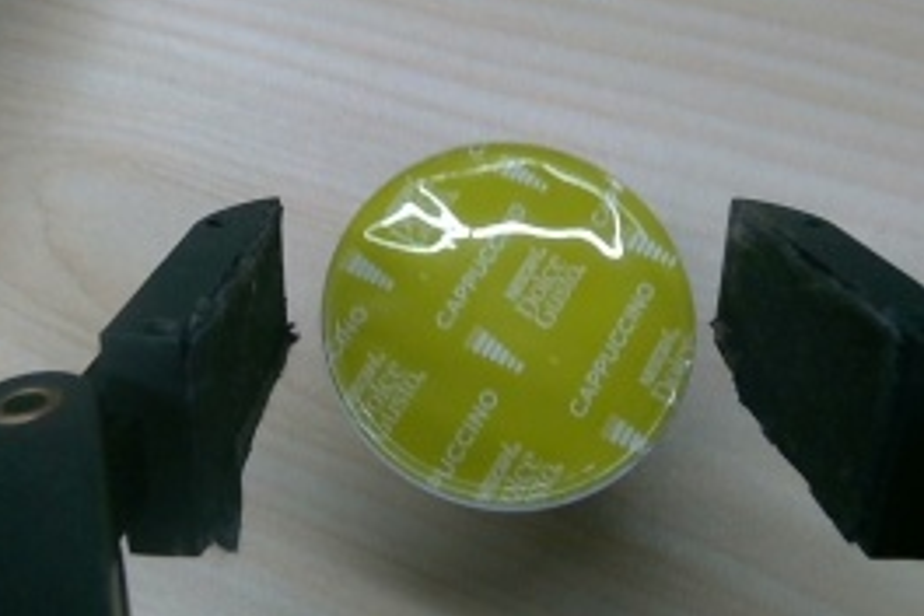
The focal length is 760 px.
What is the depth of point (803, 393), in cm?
8.0
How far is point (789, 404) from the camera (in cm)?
8.3
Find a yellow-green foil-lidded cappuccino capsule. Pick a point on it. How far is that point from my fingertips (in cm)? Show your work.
Where the fingertips would meet: pixel (496, 243), depth ~ 11.2 cm
Yellow-green foil-lidded cappuccino capsule: pixel (512, 309), depth ~ 9.0 cm
Ahead = object depth - fingertip depth = 9.0 - 11.2 = -2.2 cm
Right of the fingertips ~ 0.0 cm
Down from the fingertips ~ 0.7 cm
Straight-line distance = sqrt(ahead**2 + right**2 + down**2) = sqrt((-2.2)**2 + 0.0**2 + 0.7**2) = 2.3 cm
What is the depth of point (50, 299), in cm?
14.8
